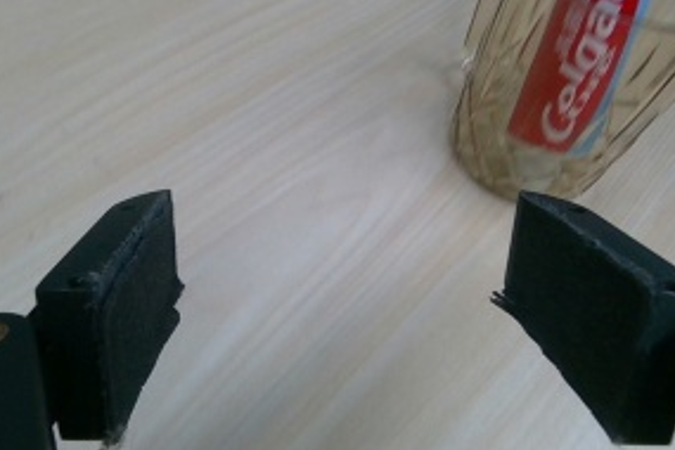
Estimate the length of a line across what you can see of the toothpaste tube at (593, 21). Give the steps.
Actual span ≈ 2.5 cm
Opposite edges: (556, 7), (631, 35)
Span in the image = √((631 - 556)² + (35 - 7)²) = 80 px
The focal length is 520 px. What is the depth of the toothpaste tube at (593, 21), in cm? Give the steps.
Distance from the camera = focal length × actual span / span in the image = 520 × 2.5 / 80 = 16.2 cm
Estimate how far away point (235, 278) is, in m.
0.207
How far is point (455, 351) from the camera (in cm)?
19.5
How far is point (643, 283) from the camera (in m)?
0.069
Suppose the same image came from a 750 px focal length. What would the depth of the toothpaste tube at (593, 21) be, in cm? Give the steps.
Distance from the camera = focal length × actual span / span in the image = 750 × 2.5 / 80 = 23.4 cm
